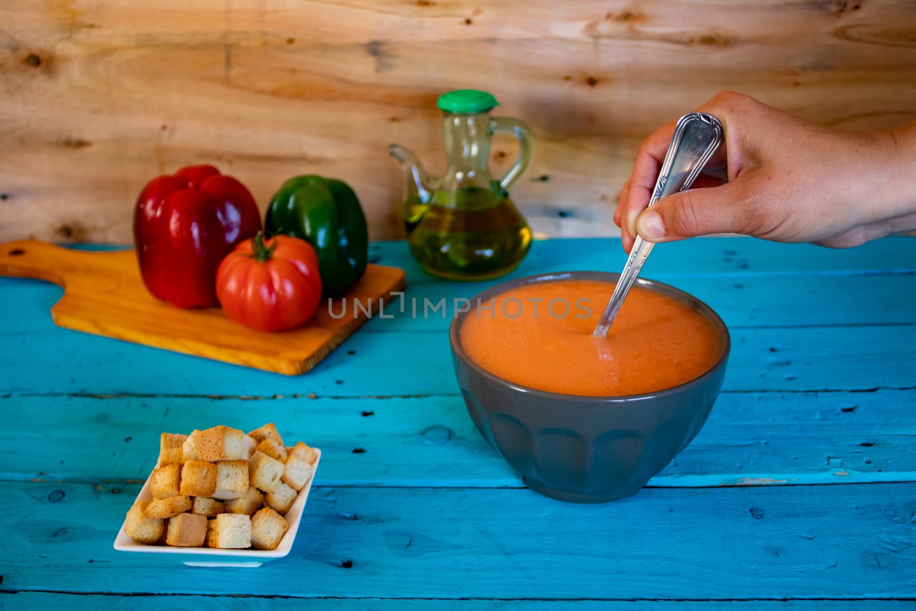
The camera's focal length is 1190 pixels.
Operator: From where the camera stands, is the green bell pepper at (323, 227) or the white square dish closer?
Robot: That would be the white square dish.
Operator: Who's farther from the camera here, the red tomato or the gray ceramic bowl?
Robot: That would be the red tomato.
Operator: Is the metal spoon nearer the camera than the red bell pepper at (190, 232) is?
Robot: Yes
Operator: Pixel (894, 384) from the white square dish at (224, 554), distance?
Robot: It comes to 41.0 centimetres.
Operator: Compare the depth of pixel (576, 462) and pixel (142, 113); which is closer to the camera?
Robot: pixel (576, 462)
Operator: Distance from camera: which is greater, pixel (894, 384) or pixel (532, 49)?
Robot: Pixel (532, 49) is more distant.
